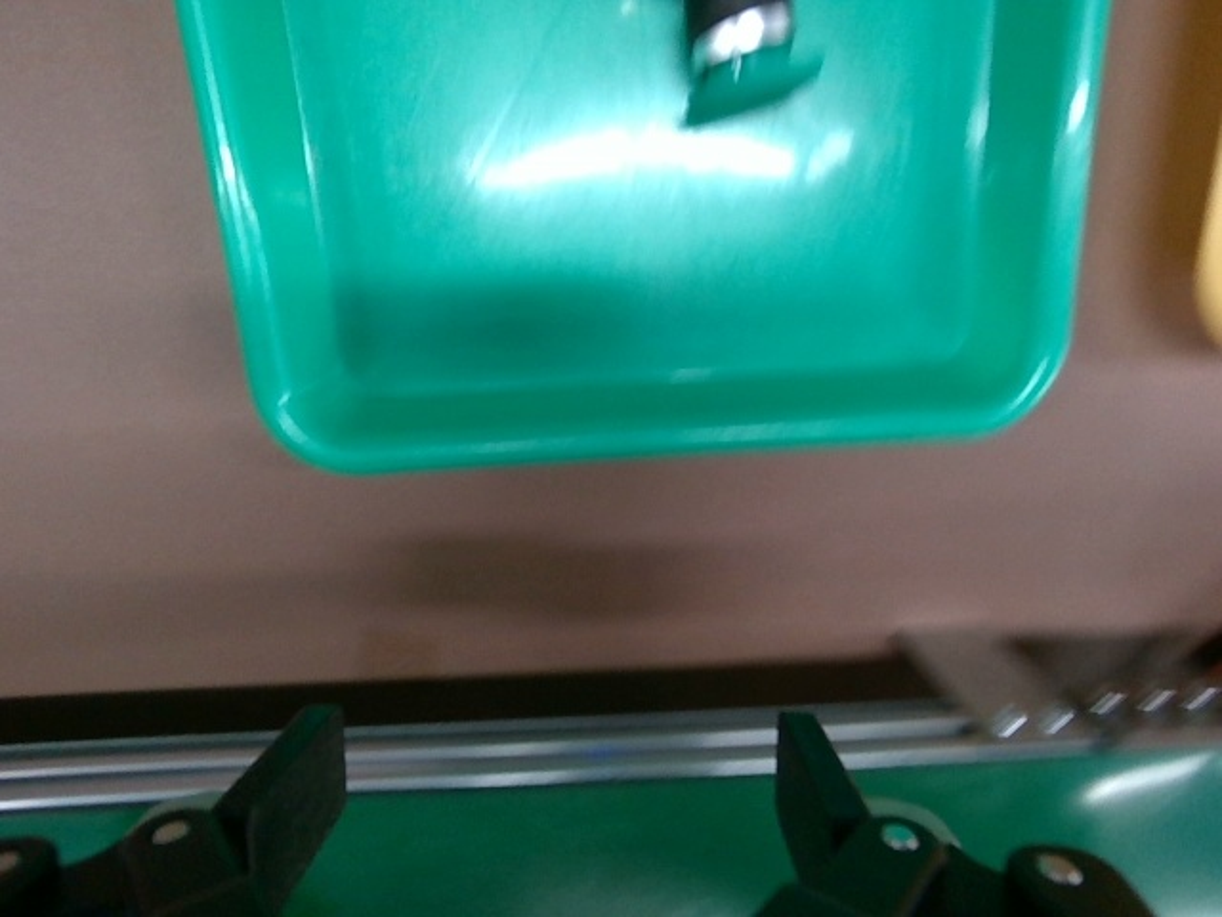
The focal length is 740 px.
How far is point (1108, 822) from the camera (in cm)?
21.0
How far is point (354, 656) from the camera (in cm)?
27.8
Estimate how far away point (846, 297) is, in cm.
24.2
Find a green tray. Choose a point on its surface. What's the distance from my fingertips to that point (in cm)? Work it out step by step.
Where the fingertips would meet: at (567, 730), depth ≈ 16.4 cm
Green tray: at (493, 258), depth ≈ 23.7 cm
Forward = object depth − fingertip depth = 23.7 − 16.4 = 7.3 cm
Right of the fingertips ≈ -2.8 cm
Down from the fingertips ≈ -12.5 cm
Distance = √(forward² + right² + down²) = √(7.3² + (-2.8)² + (-12.5)²) = 14.7 cm
